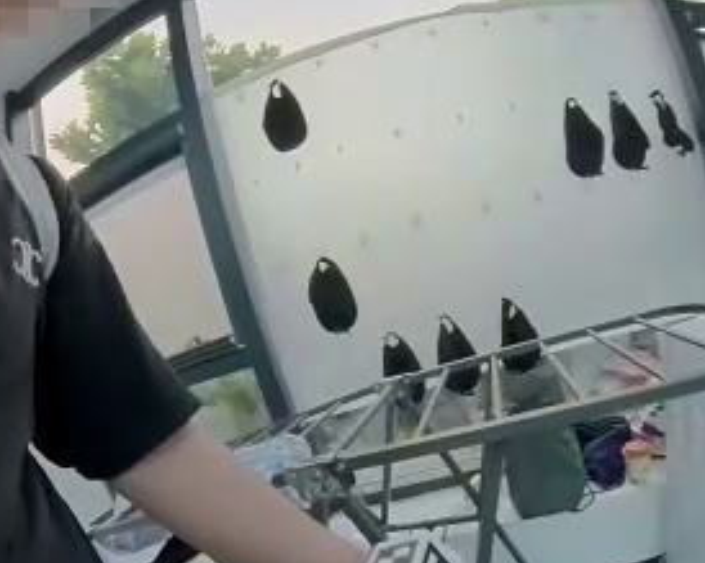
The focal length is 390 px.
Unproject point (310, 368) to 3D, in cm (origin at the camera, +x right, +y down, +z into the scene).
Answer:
(-15.5, 30.2, 136.8)

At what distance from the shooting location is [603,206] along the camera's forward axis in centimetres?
118.3

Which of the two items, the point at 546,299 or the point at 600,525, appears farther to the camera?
the point at 546,299

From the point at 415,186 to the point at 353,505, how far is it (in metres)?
1.070

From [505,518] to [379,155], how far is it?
3.991 feet

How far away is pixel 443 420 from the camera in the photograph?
4.213 feet

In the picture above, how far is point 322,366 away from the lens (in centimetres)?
136.0

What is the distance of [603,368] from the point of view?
1.334 metres

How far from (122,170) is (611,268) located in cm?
177.4

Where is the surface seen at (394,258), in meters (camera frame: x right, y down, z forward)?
(0.138, -0.079, 1.317)

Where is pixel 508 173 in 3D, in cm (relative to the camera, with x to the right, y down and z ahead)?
(49.2, -37.3, 125.2)

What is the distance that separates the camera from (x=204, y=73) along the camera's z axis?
1436 mm

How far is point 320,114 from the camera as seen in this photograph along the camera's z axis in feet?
4.527

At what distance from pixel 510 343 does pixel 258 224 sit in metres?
0.953

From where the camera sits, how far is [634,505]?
80.6cm

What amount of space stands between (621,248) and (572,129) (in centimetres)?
43.0

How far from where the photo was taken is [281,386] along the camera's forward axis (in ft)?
4.262

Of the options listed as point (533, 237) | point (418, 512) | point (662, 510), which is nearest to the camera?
point (662, 510)

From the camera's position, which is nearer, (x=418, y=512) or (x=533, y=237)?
(x=418, y=512)

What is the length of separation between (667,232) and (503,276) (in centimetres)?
62.2

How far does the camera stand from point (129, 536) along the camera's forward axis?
651mm

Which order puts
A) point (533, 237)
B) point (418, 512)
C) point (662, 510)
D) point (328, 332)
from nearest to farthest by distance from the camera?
point (662, 510)
point (418, 512)
point (533, 237)
point (328, 332)

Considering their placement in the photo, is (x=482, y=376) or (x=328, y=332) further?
(x=328, y=332)
